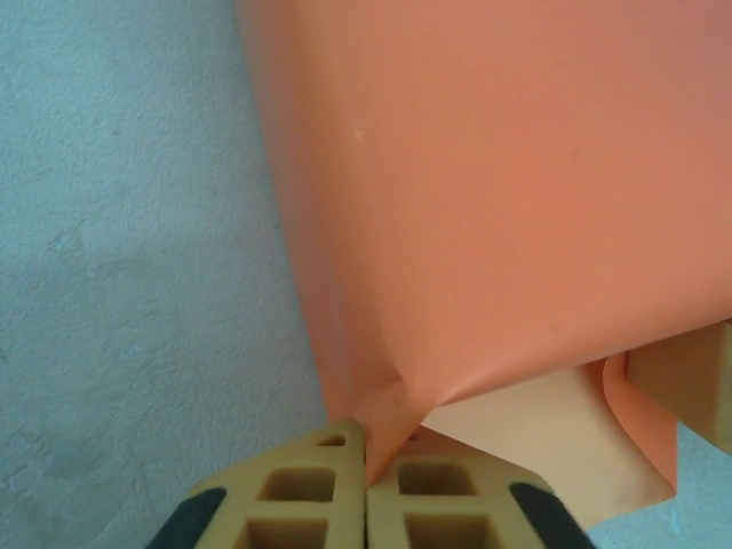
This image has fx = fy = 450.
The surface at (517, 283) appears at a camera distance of 2.9 inches.
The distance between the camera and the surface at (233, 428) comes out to 4.8 inches.
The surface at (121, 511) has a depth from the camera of 4.4 inches.
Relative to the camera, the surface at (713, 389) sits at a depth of 4.6 inches.
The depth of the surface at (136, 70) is 5.5 inches.
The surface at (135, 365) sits 4.7 inches from the camera.
